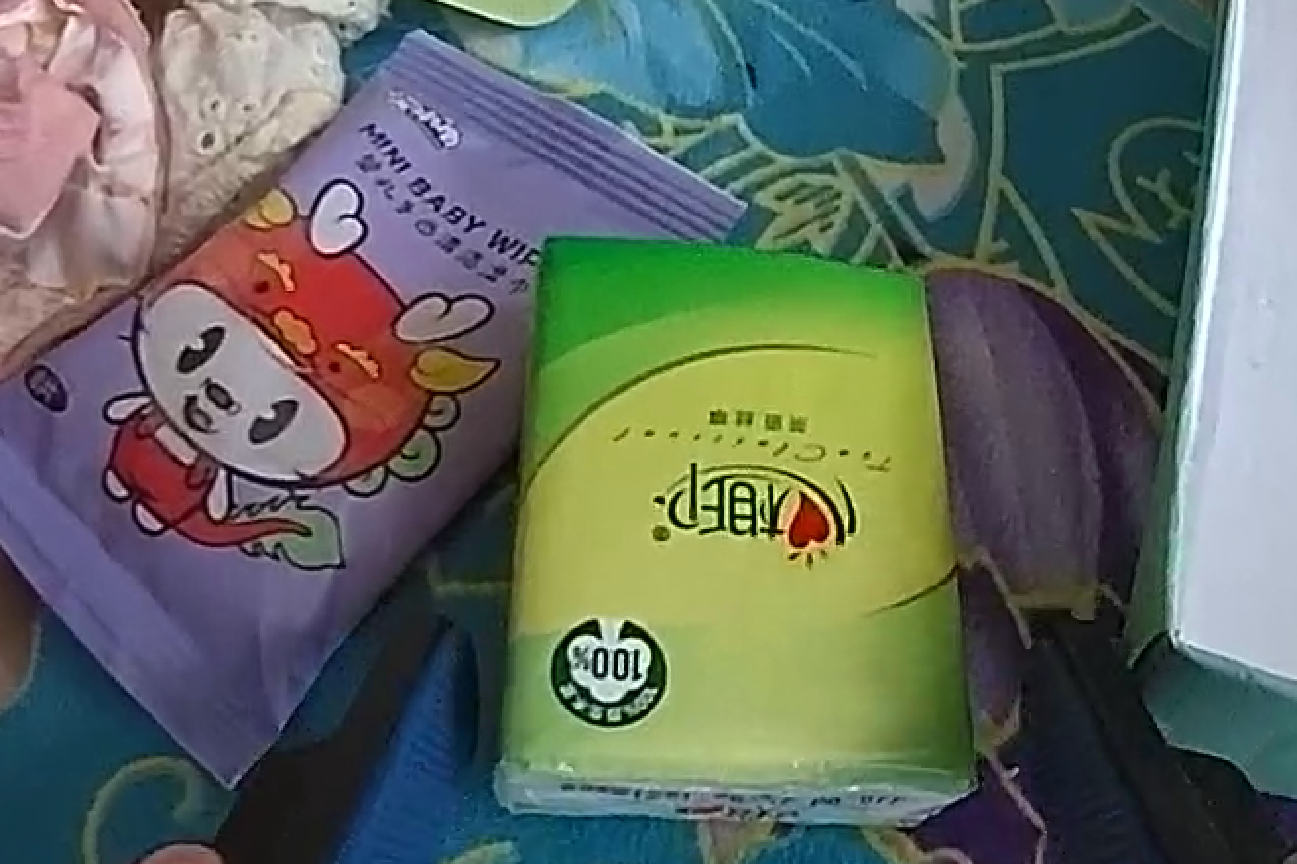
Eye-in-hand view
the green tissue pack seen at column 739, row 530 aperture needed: 1.8 in
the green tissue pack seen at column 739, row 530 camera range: 4.8 in
